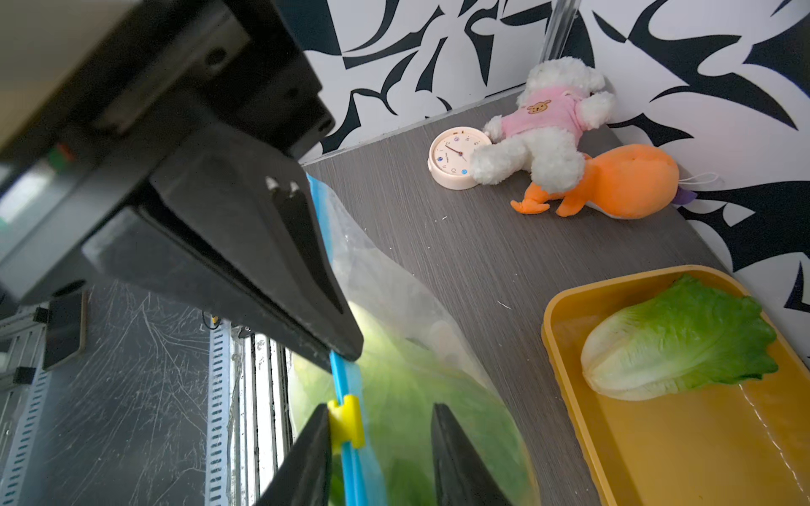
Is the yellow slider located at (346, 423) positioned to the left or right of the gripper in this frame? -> The side of the gripper that the yellow slider located at (346, 423) is on is the left.
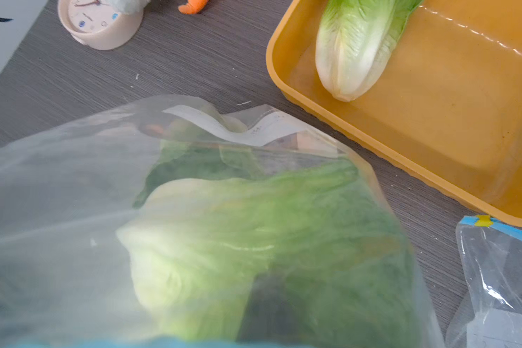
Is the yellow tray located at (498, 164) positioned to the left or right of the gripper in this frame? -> The side of the gripper that the yellow tray located at (498, 164) is on is the right.
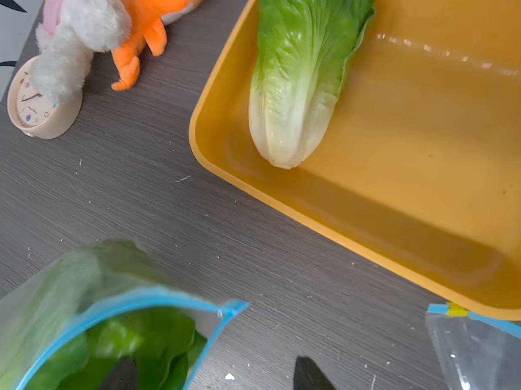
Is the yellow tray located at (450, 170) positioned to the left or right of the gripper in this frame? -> The side of the gripper that the yellow tray located at (450, 170) is on is the right.
